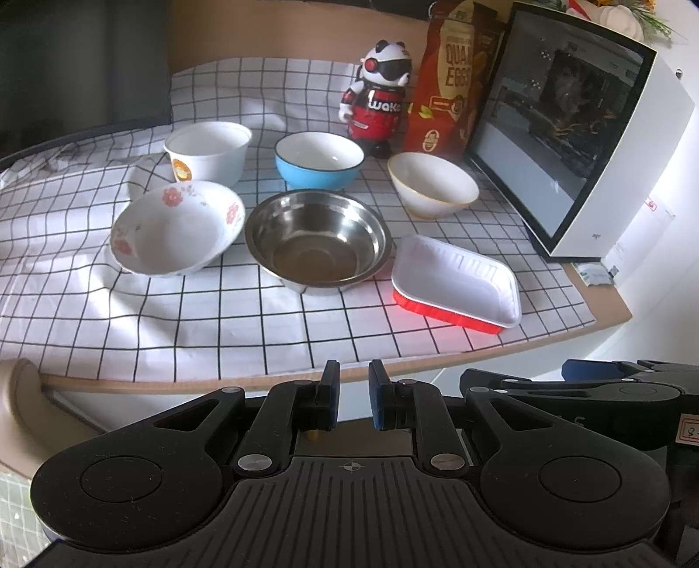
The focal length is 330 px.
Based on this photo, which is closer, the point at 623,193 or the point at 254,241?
the point at 254,241

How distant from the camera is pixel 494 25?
1.437 ft

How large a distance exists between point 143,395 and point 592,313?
65.1cm

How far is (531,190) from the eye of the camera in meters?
0.510

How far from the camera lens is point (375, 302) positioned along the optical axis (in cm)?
36.4

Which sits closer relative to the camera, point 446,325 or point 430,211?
point 446,325

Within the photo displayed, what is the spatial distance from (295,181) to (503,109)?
0.459m

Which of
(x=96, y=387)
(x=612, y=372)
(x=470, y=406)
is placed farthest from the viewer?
(x=96, y=387)

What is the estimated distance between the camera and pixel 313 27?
486mm

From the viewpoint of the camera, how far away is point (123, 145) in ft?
1.624

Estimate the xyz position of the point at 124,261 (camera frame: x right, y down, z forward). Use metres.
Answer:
(-0.261, -0.026, 0.300)

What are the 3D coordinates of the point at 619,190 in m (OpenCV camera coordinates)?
(0.458, -0.162, 0.401)

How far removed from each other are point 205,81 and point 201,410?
674 mm

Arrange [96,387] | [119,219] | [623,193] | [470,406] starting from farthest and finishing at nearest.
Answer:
1. [623,193]
2. [119,219]
3. [96,387]
4. [470,406]

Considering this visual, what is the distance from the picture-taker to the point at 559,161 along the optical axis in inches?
17.30

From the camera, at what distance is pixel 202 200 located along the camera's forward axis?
40.5cm

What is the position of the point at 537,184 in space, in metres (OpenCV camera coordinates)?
(0.329, -0.181, 0.495)

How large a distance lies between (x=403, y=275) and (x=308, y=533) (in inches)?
14.71

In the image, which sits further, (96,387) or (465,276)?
(465,276)

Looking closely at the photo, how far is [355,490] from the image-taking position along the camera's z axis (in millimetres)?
51

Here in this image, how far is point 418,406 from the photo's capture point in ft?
0.273

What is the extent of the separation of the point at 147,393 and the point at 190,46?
2.032 ft

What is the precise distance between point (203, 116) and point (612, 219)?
823 millimetres
